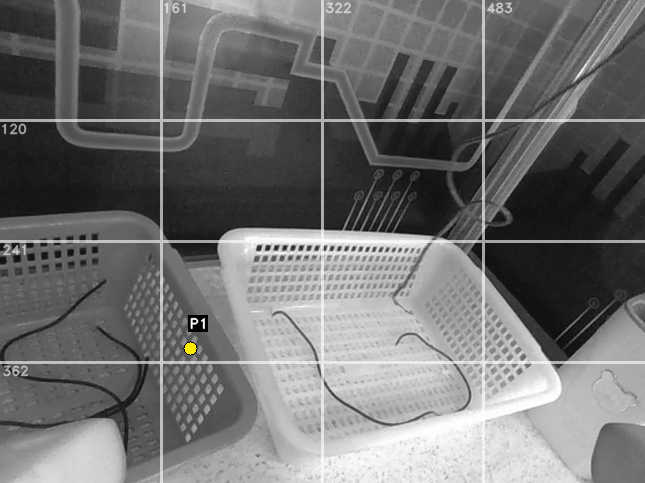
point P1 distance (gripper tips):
13.7 in
